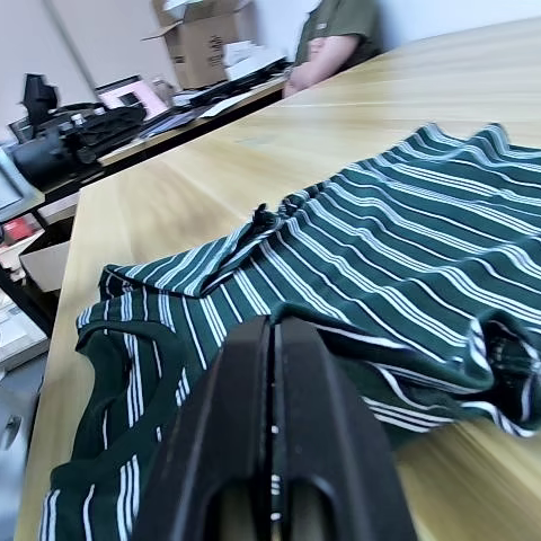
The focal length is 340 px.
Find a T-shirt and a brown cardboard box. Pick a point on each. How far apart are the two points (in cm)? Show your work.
T-shirt: pixel (336, 17), depth: about 104.7 cm
Brown cardboard box: pixel (213, 23), depth: about 130.7 cm
Gap in the image plane: about 46.2 cm
Depth gap = 130.7 - 104.7 = 26.0 cm
Straight-line distance = sqrt(gap in the image plane^2 + depth gap^2) = sqrt(46.2^2 + 26.0^2) = 53.0 cm
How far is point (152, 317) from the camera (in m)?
0.27
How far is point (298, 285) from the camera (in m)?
0.25
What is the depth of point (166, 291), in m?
0.30
